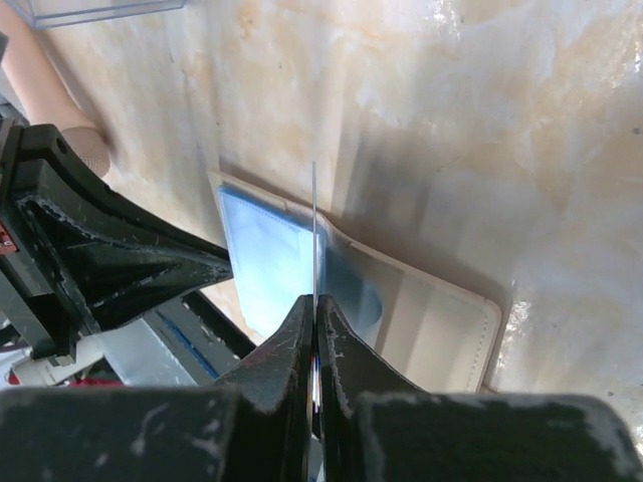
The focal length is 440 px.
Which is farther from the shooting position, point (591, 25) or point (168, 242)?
point (168, 242)

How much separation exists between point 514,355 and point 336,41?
118 millimetres

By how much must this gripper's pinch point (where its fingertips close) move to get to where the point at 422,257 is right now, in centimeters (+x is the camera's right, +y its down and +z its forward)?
(3.7, -1.6, 0.3)

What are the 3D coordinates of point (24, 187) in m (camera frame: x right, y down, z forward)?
(-0.114, -0.021, 0.167)

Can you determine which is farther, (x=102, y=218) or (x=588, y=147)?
(x=102, y=218)

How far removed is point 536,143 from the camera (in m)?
0.107

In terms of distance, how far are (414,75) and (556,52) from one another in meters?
0.039

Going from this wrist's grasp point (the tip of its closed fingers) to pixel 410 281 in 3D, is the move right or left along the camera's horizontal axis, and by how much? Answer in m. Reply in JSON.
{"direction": "right", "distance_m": 0.034}

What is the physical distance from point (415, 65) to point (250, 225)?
0.113 metres

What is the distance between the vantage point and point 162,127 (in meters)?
0.263

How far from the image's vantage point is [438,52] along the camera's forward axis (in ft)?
0.381

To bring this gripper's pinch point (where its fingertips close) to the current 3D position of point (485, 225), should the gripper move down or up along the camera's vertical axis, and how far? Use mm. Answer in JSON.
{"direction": "up", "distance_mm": 26}

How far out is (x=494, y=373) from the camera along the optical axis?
0.492ft

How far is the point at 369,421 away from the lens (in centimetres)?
3.2

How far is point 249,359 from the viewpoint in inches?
3.57

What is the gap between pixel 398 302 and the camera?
170 millimetres

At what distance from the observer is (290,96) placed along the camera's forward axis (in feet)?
0.549

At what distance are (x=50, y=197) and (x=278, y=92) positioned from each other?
0.099 metres

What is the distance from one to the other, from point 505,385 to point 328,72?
0.124 metres

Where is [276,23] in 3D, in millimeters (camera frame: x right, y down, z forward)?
(-16, -78, 156)

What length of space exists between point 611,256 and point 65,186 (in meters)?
0.201

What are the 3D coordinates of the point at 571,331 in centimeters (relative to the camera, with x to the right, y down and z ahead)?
(7.1, 2.6, 12.2)

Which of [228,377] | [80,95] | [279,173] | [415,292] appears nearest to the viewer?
[228,377]

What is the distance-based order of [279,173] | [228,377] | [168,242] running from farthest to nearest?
1. [168,242]
2. [279,173]
3. [228,377]

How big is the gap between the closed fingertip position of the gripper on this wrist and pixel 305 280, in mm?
48

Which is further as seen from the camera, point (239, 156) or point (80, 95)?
point (80, 95)

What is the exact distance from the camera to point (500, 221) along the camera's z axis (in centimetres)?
12.4
